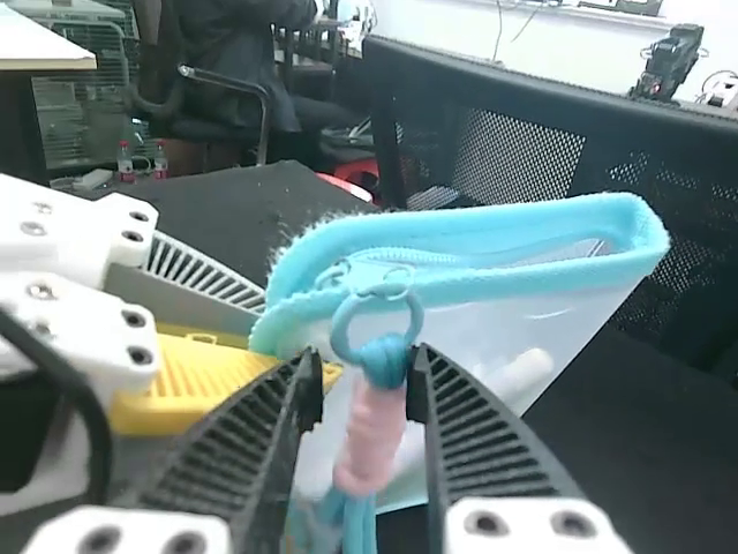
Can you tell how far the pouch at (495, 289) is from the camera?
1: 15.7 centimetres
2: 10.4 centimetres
1
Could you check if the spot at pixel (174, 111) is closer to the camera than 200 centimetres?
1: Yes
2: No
1
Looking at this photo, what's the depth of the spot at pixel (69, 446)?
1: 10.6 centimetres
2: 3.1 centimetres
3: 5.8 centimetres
1
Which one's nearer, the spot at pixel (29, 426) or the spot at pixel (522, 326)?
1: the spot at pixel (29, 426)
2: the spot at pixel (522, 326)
1
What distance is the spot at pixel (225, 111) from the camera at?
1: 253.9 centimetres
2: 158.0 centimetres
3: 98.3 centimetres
2
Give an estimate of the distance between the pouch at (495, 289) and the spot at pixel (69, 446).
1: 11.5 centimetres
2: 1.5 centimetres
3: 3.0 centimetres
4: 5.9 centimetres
1
